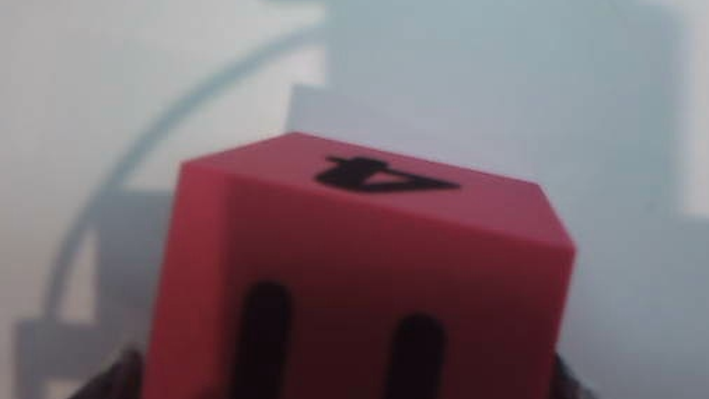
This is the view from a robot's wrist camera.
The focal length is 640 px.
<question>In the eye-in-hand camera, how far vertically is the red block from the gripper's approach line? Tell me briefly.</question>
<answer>About 0.8 in up.</answer>
